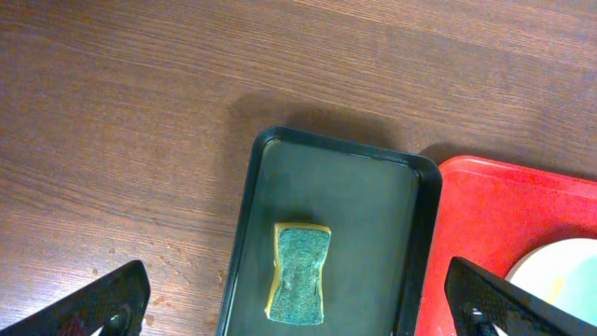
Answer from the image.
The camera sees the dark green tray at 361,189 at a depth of 13.0 inches.
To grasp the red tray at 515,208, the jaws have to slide right.
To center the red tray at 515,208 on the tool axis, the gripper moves 9.7 inches right and 4.7 inches down.
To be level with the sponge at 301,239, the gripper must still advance 6.5 inches.
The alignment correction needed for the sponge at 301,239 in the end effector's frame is 0.1 inches right and 4.7 inches down.
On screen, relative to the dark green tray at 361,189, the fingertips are lower.
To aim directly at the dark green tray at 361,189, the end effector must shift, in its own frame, down.
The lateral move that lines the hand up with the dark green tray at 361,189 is 2.6 inches right.
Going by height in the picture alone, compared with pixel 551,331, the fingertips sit higher.
